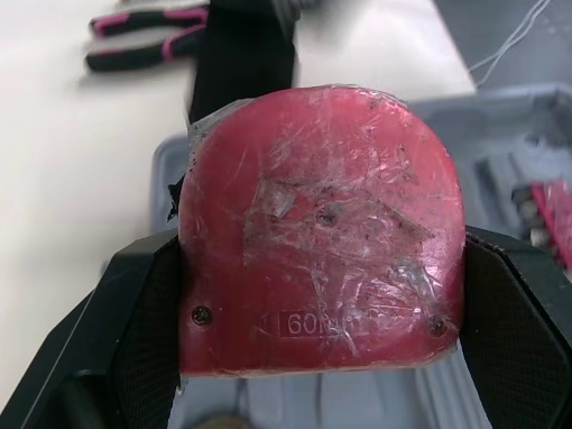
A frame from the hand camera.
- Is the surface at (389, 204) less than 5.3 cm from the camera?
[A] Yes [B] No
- B
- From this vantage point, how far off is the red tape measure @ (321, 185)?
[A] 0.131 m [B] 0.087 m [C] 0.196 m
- B
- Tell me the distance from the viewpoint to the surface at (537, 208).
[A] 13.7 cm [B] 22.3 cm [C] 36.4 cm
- B
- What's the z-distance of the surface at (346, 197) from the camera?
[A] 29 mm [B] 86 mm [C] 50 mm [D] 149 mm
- B
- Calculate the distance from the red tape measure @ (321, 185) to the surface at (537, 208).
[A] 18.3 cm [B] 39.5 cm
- A
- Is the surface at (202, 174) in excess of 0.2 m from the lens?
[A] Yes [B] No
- B
